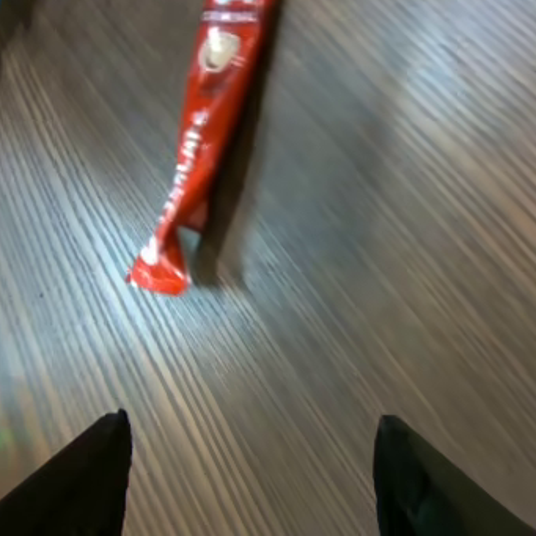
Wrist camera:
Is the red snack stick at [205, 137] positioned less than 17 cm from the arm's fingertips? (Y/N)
Y
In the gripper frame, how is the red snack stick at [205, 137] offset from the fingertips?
left by 1.8 cm / up by 3.0 cm / forward by 12.4 cm
